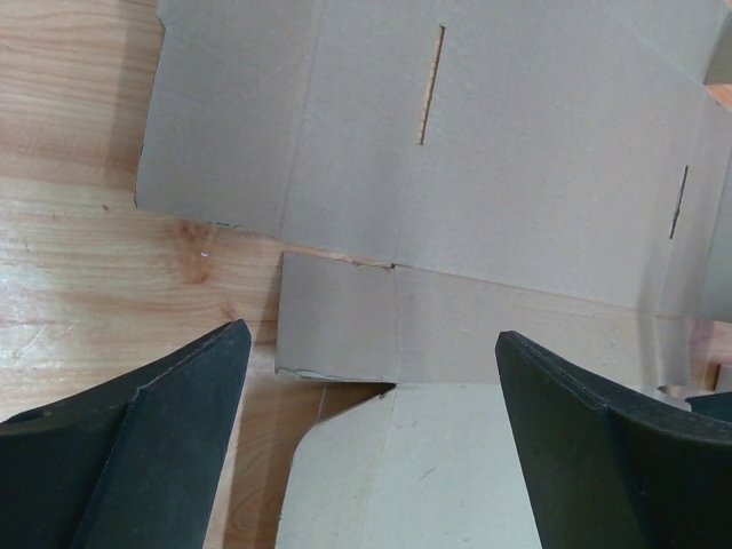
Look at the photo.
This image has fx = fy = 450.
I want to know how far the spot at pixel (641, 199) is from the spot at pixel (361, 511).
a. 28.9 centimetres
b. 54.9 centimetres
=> a. 28.9 centimetres
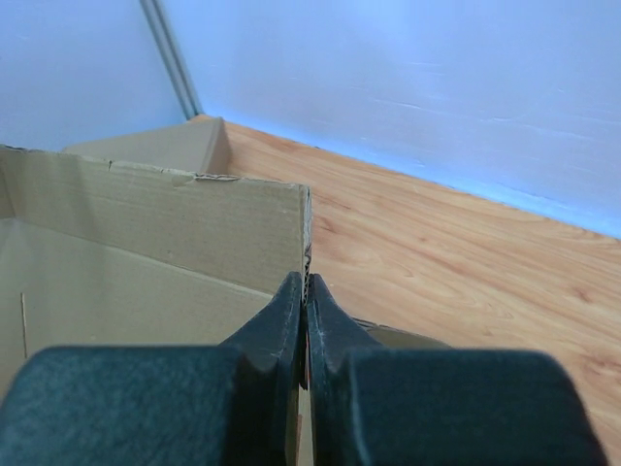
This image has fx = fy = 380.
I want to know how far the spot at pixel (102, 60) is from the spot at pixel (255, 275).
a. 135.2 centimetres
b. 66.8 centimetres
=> b. 66.8 centimetres
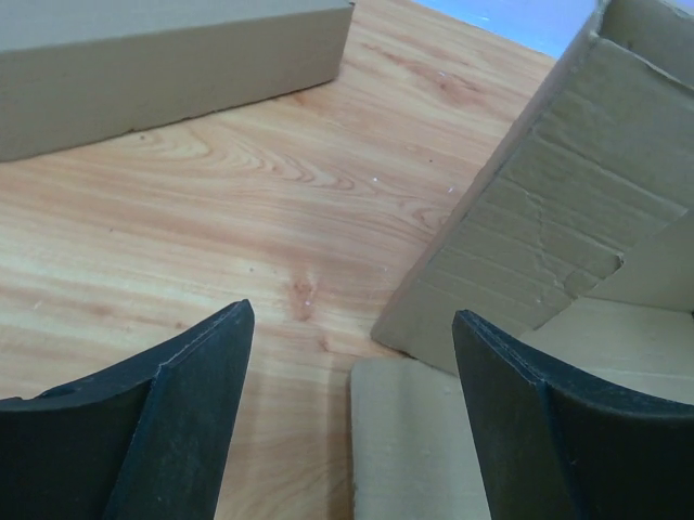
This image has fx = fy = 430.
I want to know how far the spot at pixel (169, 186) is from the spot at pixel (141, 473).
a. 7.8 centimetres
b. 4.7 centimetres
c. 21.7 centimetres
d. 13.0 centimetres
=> c. 21.7 centimetres
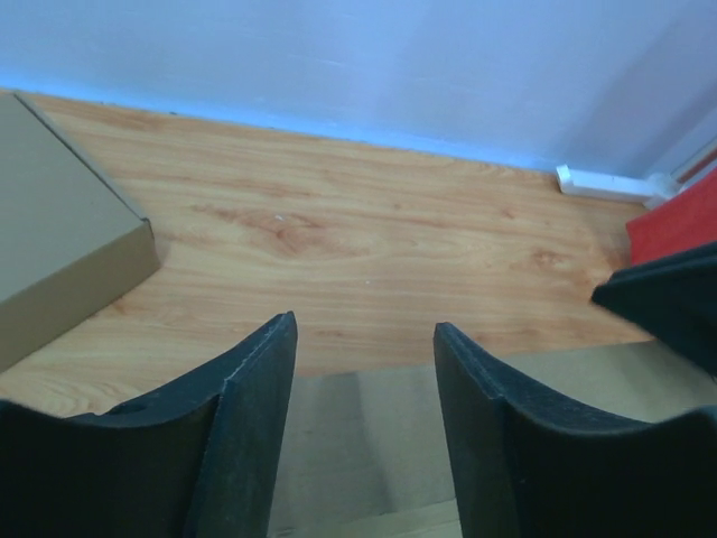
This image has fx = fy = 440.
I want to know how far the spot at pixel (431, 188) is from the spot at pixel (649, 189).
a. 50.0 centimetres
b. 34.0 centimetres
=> b. 34.0 centimetres
